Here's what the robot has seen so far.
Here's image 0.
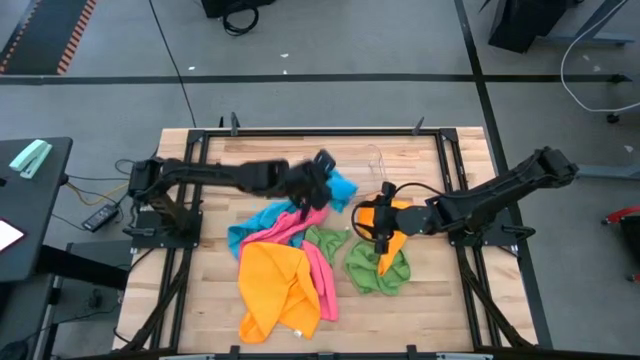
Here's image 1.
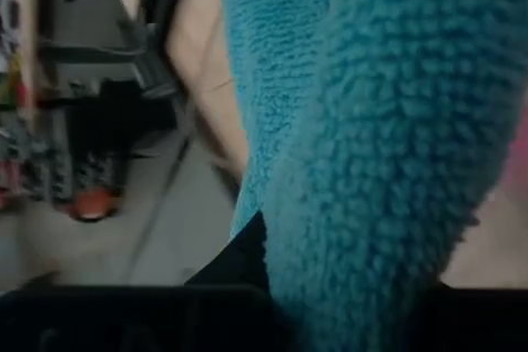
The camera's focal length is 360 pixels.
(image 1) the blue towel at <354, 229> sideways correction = right: 0.4 cm
